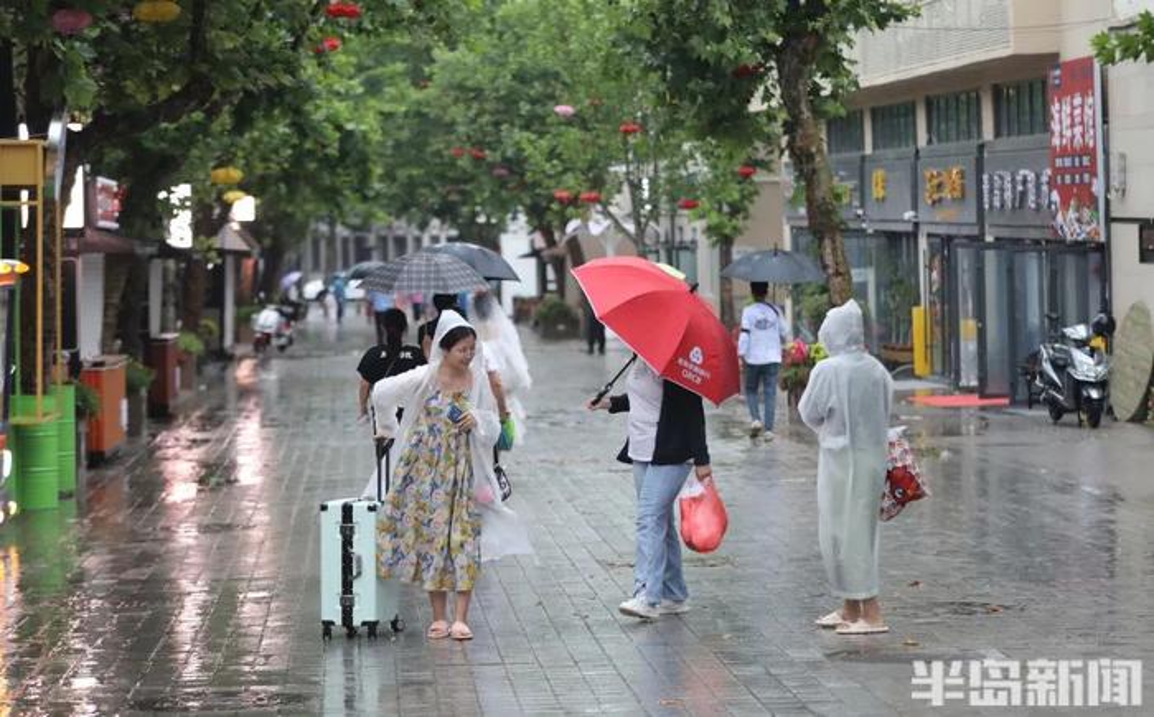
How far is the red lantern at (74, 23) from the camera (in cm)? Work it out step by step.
Endpoints: (51, 21), (91, 21)
Real size ≈ 29.5 cm
Apparent size = 91 - 51 = 40 px
Focal length ≈ 2190 px
Depth = focal length × real size / apparent size = 2190 × 29.5 / 40 = 1615.1 cm
